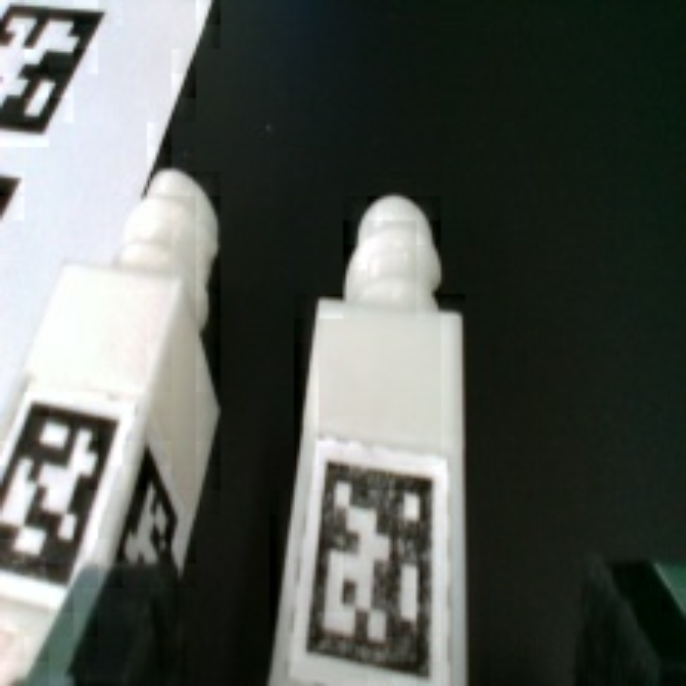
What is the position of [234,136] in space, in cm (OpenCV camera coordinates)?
(-3.9, -3.9, 16.8)

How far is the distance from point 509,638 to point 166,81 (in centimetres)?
15.7

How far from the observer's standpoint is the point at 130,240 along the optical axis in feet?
0.384

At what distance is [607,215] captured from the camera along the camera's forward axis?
0.146 meters

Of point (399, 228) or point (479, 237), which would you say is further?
point (479, 237)

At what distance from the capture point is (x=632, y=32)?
180 millimetres

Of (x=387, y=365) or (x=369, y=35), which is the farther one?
(x=369, y=35)

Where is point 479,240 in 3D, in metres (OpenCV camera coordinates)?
(0.039, -0.016, 0.145)

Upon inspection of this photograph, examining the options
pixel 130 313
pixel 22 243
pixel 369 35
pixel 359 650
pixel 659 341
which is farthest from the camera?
pixel 369 35

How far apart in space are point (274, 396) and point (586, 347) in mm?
84

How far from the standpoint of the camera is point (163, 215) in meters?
0.118

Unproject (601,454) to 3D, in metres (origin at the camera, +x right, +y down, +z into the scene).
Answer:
(0.062, 0.016, 0.118)

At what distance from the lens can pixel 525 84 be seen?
171 millimetres

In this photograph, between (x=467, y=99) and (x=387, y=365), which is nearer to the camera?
(x=387, y=365)

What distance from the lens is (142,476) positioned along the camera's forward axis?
93 millimetres

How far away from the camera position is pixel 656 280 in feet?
0.448

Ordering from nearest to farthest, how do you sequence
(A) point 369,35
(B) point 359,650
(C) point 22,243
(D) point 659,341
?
(B) point 359,650 < (D) point 659,341 < (C) point 22,243 < (A) point 369,35

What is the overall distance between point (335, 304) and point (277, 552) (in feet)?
0.122

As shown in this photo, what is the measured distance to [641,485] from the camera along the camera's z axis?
11.5 centimetres

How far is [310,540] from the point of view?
0.081 meters

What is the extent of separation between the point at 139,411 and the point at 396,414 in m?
0.049

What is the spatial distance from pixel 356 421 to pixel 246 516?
41 millimetres

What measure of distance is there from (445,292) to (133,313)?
0.269ft
